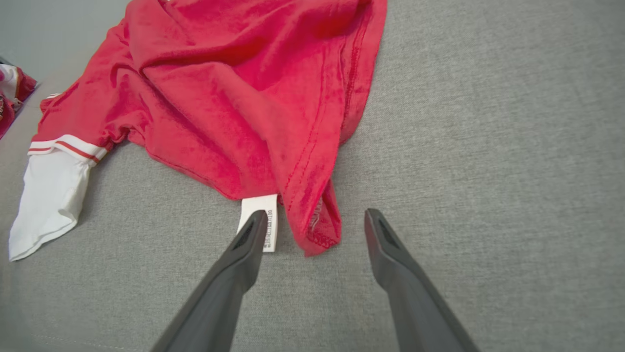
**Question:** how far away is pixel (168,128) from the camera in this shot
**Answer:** Around 6.4in.

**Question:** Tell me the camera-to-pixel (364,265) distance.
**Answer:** Around 4.6in.

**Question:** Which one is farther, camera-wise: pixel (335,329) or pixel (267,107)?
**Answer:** Pixel (267,107).

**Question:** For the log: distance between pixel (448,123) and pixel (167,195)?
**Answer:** Around 7.1in.

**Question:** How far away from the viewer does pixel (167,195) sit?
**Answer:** Around 6.6in.

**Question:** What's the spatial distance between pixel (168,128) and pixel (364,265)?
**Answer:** Around 5.9in.

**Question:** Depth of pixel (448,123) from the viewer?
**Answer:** Around 4.9in.

